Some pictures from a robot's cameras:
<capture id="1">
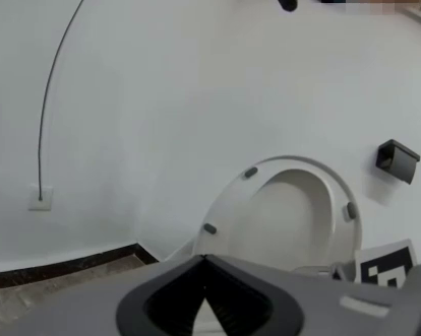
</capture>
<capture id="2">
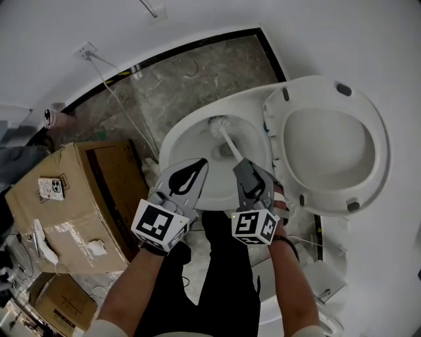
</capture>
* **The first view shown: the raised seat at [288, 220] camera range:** 34.9 cm
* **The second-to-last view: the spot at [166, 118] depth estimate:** 81.9 cm
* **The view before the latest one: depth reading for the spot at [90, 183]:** 53.6 cm
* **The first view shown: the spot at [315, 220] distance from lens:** 32.1 cm
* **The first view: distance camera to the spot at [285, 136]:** 65.1 cm
